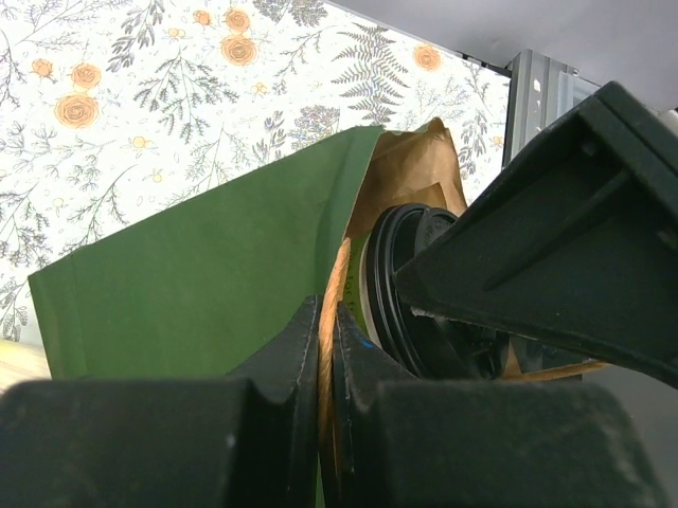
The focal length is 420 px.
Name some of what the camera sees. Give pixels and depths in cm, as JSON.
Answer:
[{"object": "lid", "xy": [400, 315], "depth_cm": 15.7}]

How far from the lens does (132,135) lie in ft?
1.355

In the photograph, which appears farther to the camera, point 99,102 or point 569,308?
point 99,102

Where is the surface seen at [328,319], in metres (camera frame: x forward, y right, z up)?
(0.118, 0.000, -0.017)

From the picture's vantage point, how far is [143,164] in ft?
1.342

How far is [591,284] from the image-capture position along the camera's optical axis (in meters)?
0.106

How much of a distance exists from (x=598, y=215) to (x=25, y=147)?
1.512 ft

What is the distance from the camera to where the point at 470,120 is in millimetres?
528

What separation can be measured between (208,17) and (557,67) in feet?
1.579

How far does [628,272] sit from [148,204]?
394mm

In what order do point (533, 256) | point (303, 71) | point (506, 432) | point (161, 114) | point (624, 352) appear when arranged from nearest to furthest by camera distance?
1. point (506, 432)
2. point (624, 352)
3. point (533, 256)
4. point (161, 114)
5. point (303, 71)

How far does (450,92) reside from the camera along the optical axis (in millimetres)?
531

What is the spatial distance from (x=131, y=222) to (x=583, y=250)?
15.13 inches

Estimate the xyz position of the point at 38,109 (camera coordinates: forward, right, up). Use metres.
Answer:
(0.396, -0.282, 0.143)

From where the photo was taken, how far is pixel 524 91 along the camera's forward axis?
0.566 metres

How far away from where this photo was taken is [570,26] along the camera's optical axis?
53.5cm

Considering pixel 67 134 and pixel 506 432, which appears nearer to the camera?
pixel 506 432

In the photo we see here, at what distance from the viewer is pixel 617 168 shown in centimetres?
10.6
